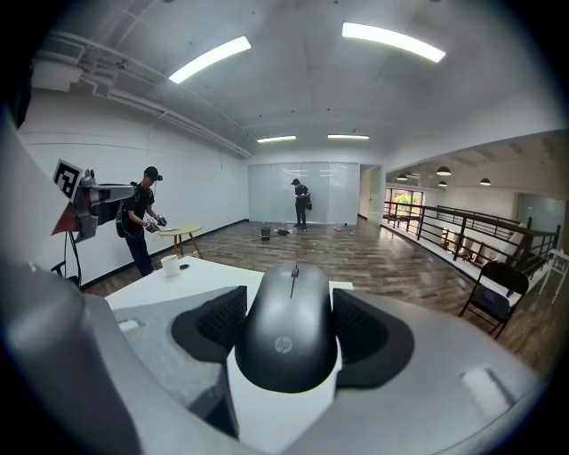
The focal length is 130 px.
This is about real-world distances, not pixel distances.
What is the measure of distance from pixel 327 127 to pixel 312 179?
1830mm

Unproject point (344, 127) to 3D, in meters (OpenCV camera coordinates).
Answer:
(1.722, -3.153, 3.579)

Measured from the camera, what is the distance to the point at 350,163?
407.3 cm

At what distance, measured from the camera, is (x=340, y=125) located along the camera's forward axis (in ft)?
11.474

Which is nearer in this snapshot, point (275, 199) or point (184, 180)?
point (184, 180)

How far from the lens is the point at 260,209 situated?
4996 mm

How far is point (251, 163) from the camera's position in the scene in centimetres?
462.6

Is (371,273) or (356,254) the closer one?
(371,273)

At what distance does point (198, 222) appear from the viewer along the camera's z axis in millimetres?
2985

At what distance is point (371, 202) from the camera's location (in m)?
4.778

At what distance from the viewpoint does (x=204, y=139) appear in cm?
276.2

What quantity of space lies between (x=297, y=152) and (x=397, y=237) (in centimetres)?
404.4

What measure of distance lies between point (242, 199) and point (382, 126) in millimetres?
5272

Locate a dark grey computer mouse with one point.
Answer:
(289, 331)

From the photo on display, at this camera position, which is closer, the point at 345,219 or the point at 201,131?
the point at 201,131

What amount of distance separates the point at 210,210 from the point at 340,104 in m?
4.406

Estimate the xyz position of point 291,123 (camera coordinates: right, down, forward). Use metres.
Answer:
(0.019, -3.124, 3.506)

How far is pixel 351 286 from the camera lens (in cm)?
44.8
